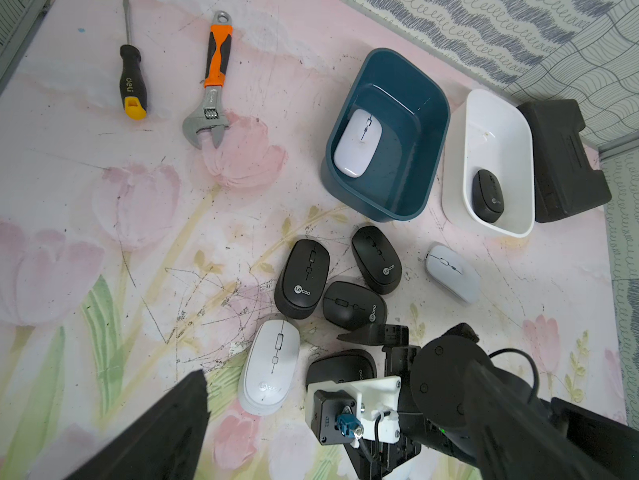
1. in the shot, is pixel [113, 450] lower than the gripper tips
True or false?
True
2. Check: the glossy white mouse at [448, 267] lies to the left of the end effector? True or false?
False
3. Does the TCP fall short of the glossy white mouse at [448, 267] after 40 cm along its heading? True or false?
False
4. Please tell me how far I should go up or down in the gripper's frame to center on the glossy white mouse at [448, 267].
Down by 15.3 cm
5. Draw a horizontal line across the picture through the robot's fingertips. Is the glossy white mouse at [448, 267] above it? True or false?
True
